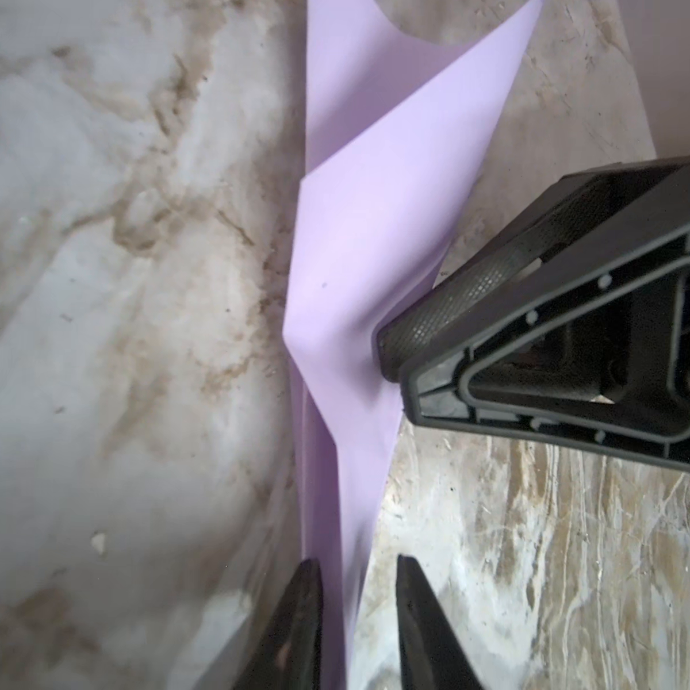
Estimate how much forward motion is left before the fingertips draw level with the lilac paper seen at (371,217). Around 49 mm to go.
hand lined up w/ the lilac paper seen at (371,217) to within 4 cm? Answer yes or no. no
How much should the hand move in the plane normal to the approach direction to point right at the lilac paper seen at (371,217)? Move 5 mm to the right and 74 mm up.
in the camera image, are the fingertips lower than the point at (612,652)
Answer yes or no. No.
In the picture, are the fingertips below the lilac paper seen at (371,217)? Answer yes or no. Yes.
